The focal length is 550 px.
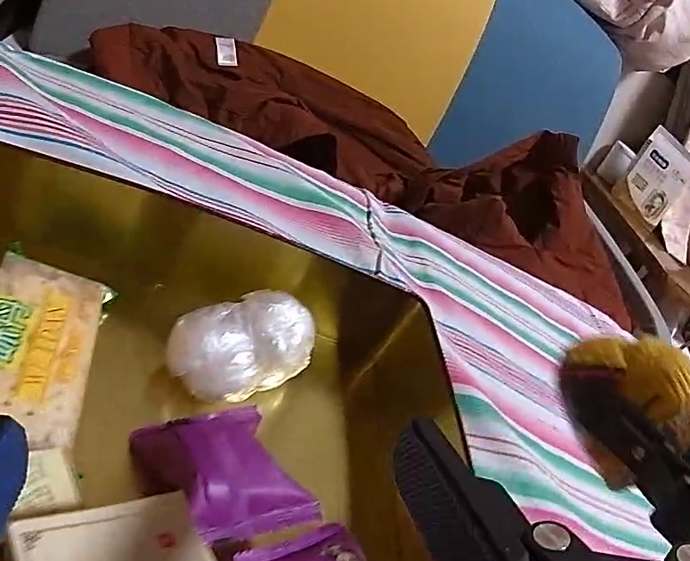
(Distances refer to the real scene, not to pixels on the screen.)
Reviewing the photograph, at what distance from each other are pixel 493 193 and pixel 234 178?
681mm

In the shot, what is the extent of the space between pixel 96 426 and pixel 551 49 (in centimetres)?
108.9

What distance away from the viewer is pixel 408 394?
0.889ft

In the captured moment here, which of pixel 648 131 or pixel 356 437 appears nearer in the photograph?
pixel 356 437

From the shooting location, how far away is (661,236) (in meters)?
1.319

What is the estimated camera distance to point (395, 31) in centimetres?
90.2

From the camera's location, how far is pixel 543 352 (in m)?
0.463

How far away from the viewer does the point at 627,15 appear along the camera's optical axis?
0.997 m

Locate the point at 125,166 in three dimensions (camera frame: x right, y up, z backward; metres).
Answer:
(-0.138, 0.073, -0.322)

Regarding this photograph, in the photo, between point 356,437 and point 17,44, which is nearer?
point 356,437

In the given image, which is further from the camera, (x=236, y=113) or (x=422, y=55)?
(x=422, y=55)

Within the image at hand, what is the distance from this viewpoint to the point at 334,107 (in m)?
0.892

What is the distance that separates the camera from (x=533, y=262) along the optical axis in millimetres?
709

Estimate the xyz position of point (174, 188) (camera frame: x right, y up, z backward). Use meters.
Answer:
(-0.110, 0.061, -0.341)

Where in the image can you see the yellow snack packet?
(26, 353)

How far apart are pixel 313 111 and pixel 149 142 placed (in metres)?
0.560

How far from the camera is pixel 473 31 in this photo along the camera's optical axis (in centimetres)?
93.2

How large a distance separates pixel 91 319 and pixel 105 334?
2.0 cm
